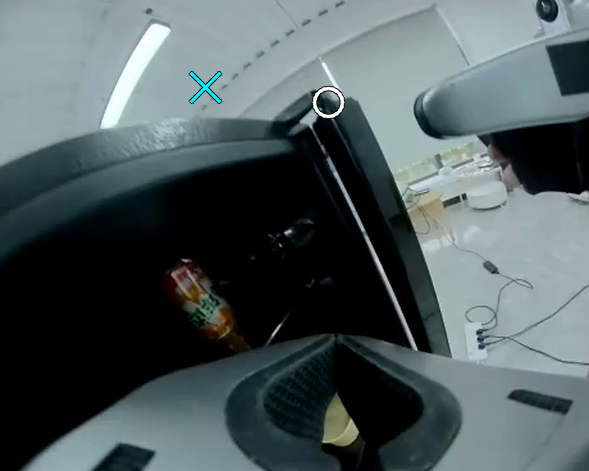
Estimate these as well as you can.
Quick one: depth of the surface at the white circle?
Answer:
About 17.3 centimeters.
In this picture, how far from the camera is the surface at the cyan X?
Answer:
Roughly 254.6 centimeters from the viewpoint.
